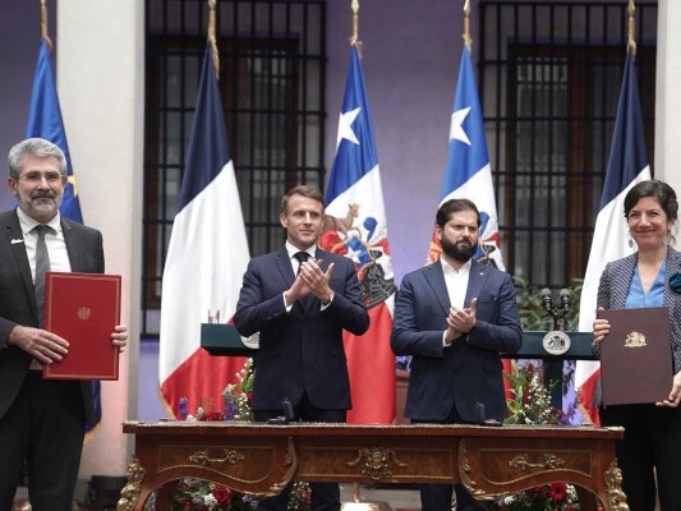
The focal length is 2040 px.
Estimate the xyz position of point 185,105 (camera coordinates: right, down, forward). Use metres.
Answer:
(-1.15, -1.12, 15.25)

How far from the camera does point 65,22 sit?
39.4ft

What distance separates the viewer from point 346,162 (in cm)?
1290

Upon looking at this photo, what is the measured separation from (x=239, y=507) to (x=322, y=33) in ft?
18.2

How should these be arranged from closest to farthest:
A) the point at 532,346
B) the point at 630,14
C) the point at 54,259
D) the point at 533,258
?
the point at 54,259
the point at 532,346
the point at 630,14
the point at 533,258

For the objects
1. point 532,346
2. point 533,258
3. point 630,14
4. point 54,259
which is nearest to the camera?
point 54,259

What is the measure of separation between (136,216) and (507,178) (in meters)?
3.97

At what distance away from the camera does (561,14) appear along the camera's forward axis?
15187mm

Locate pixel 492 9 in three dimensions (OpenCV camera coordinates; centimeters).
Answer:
(113, -182, 1516)

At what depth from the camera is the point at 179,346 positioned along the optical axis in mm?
12444

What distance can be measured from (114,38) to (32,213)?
14.8 ft

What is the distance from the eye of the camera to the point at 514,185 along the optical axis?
49.7ft

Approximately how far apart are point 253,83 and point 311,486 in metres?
6.76

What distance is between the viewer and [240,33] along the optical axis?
599 inches

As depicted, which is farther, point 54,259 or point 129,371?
point 129,371

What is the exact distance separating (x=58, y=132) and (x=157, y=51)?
11.2 feet

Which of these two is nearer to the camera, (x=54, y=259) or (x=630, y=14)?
(x=54, y=259)

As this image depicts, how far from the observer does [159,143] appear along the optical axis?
49.9 ft

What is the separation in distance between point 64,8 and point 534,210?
4.53 meters

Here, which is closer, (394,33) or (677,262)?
(677,262)

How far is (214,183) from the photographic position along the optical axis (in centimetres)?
1289

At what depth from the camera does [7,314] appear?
24.7 feet

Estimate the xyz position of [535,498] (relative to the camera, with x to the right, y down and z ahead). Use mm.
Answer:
(985, 1226, 10307)
